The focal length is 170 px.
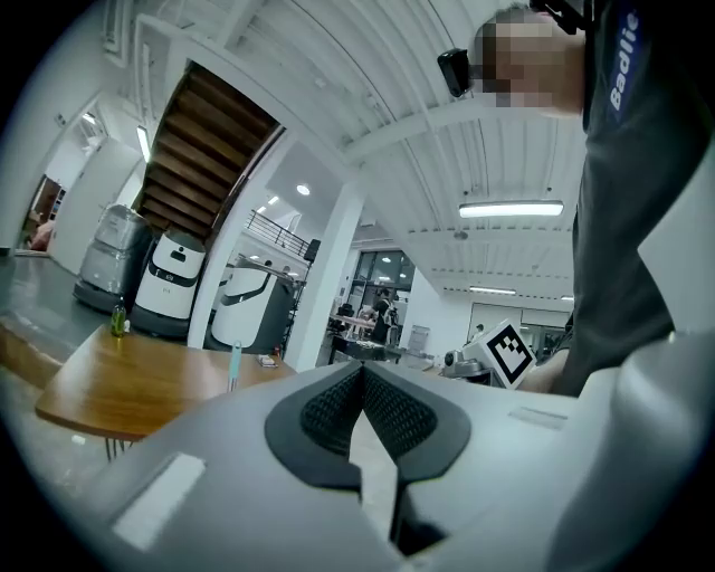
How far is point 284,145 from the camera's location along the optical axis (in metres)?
1.285

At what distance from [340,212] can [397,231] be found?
123.4 centimetres

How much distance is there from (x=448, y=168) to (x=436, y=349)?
550.2 cm

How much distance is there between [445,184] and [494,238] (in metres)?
1.177

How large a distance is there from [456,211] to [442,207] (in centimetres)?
21.3

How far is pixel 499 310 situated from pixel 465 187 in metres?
4.894

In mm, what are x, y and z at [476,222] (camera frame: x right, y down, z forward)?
(1768, -868, 2201)

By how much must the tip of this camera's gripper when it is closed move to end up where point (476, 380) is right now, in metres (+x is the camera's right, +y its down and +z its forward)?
(0.117, 0.055, 0.034)

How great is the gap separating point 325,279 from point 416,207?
1782 millimetres

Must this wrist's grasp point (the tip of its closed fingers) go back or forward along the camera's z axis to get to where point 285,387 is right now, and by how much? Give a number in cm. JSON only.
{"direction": "back", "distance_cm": 4.0}

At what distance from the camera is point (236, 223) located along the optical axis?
3.611ft

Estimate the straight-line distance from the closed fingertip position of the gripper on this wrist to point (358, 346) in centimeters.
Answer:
172.5

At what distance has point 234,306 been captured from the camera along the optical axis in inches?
51.87

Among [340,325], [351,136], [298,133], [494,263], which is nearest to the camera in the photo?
[298,133]

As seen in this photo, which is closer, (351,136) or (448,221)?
(351,136)

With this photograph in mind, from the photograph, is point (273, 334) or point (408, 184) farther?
point (408, 184)

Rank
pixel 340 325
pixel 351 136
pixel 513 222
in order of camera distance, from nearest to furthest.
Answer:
pixel 351 136 < pixel 513 222 < pixel 340 325

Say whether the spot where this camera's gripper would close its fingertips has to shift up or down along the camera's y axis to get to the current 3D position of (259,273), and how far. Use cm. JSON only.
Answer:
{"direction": "up", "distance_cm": 11.7}

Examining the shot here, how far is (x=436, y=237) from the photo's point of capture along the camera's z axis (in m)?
2.738

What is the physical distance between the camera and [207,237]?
6.564ft

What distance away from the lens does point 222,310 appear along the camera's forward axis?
1300 mm

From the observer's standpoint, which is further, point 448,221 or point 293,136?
point 448,221

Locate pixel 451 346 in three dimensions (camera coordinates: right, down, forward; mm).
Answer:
(3049, 2240, 4996)

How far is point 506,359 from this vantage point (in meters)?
0.135

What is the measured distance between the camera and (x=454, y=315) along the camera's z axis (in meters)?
5.215

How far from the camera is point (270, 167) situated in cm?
123.8

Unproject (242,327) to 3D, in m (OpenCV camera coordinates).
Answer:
(-1.084, 0.446, 1.346)
